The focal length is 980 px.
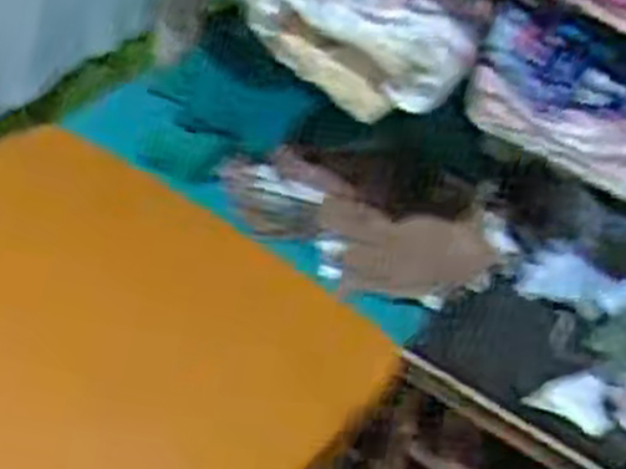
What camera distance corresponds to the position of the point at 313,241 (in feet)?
3.644

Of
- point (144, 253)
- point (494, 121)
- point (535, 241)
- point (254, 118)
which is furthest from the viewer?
point (254, 118)

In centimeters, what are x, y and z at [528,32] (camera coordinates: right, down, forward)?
(17.9, -16.9, 86.9)

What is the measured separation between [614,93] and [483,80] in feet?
0.355

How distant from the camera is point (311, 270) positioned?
1064 millimetres

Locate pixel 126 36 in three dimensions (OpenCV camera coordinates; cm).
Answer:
(-24.1, -25.5, 126.4)

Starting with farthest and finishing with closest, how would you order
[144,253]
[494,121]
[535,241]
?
1. [535,241]
2. [144,253]
3. [494,121]

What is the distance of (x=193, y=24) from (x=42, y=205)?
1.394ft

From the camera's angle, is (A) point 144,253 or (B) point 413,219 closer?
(A) point 144,253

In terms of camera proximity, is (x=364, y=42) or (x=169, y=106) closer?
(x=364, y=42)

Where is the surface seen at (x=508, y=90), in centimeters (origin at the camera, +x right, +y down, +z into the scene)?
(16.7, -12.4, 88.9)

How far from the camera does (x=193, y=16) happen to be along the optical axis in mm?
1269

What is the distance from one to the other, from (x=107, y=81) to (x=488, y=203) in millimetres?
531

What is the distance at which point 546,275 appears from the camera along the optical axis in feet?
3.556

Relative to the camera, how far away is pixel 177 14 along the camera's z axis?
4.140ft

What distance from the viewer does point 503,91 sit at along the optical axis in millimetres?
892

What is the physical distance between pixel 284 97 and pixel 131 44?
0.212m

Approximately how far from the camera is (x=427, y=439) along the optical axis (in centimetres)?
114.6

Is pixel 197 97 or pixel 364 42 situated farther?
pixel 197 97

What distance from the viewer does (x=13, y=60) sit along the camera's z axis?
3.987ft

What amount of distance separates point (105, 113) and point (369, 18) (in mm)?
424

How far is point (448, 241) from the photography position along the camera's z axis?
112.3 centimetres

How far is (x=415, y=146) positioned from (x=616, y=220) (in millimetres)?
241
